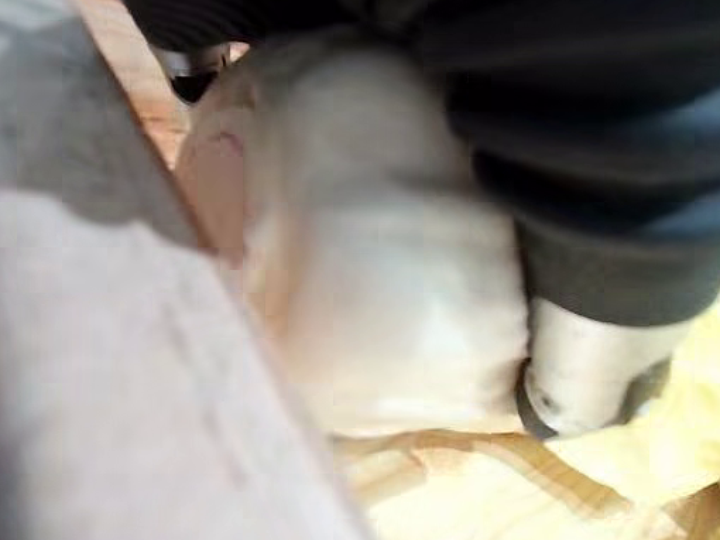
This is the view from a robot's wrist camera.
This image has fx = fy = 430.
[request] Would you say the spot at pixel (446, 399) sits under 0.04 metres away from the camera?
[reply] No
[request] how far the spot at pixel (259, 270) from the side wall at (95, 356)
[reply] 0.031 metres
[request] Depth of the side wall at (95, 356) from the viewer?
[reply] 0.057 metres
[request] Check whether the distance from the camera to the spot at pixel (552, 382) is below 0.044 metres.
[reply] No
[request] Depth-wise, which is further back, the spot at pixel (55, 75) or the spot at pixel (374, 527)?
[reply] The spot at pixel (374, 527)
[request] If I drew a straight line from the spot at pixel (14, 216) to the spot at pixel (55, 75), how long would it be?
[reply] 0.045 metres
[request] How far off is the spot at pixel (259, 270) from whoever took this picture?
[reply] 0.080 metres
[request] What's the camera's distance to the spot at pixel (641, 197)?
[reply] 0.056 metres
